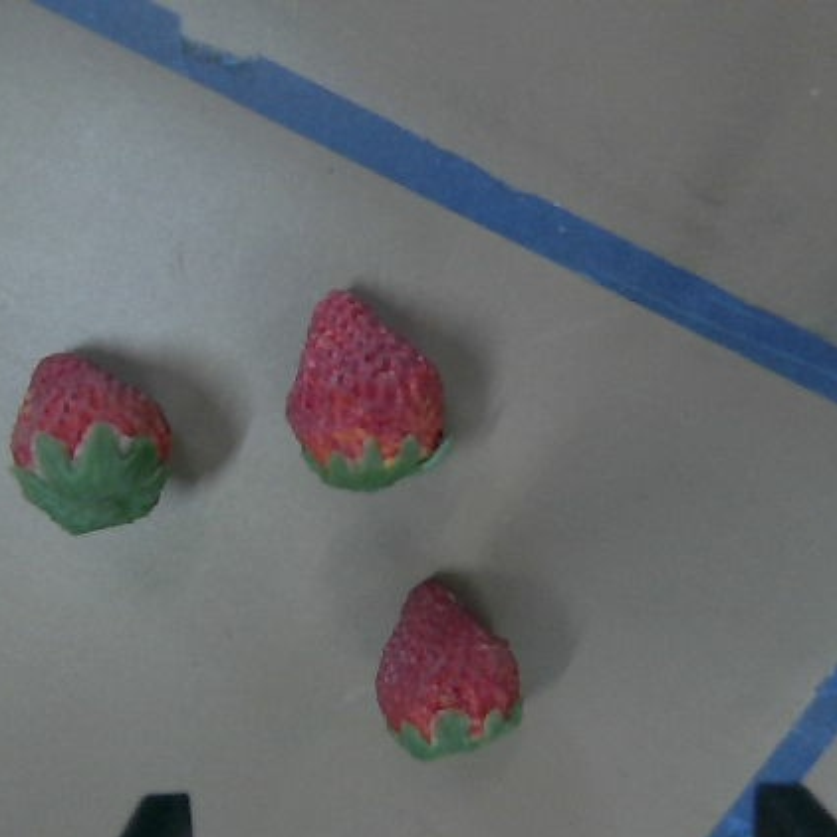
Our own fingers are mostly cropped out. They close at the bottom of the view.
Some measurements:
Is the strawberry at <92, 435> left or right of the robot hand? The lateral correction needed for the strawberry at <92, 435> is to the left.
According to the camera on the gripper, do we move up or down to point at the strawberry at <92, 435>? Judging by the wrist camera, the tool tip reaches alignment with the strawberry at <92, 435> by moving up.
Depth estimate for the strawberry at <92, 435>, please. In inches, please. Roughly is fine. The distance from the camera to the strawberry at <92, 435> is 7 inches.
